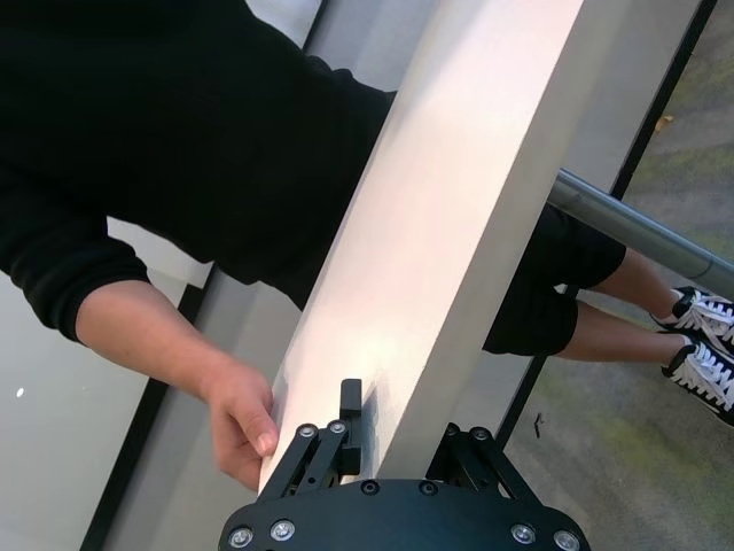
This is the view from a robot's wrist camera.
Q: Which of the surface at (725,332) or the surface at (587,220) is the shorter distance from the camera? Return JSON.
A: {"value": "surface at (587,220)"}
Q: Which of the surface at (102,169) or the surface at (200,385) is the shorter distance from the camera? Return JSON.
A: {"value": "surface at (200,385)"}
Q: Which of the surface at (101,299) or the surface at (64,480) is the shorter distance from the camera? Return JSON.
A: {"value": "surface at (101,299)"}
